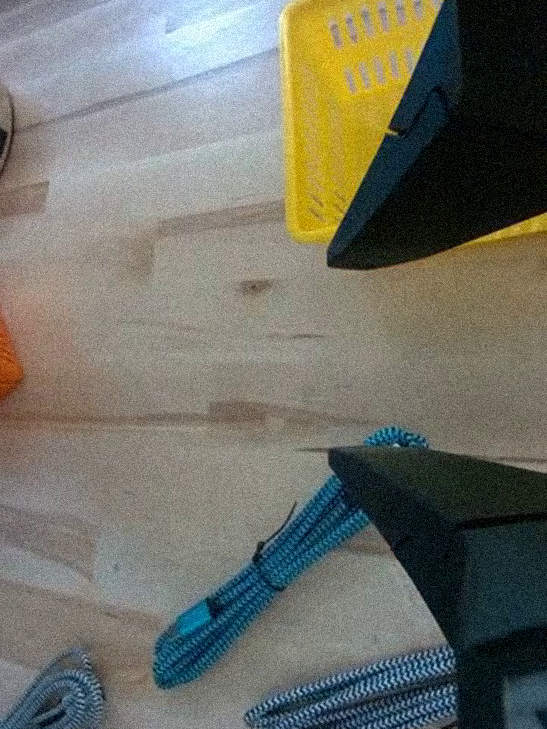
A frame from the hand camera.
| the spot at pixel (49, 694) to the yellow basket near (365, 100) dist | 343 mm |
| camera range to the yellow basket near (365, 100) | 249 mm |
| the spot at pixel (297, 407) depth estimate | 238 mm |
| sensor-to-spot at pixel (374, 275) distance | 238 mm |
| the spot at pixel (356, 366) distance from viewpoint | 232 mm |
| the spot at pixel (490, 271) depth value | 218 mm |
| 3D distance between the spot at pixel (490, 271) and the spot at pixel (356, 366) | 71 mm |
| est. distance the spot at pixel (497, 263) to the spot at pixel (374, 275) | 54 mm |
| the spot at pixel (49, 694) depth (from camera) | 246 mm |
